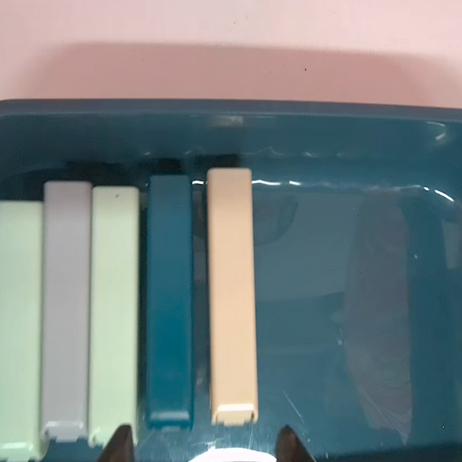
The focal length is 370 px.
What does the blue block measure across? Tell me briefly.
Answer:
The breadth of the blue block is about 2.8 centimetres.
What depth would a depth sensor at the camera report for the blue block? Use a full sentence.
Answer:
The z-distance from the camera to the blue block is 22.1 centimetres.
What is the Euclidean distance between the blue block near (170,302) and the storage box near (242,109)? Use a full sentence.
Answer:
Measured in 3D, the distance from the blue block to the storage box is 11.1 centimetres.
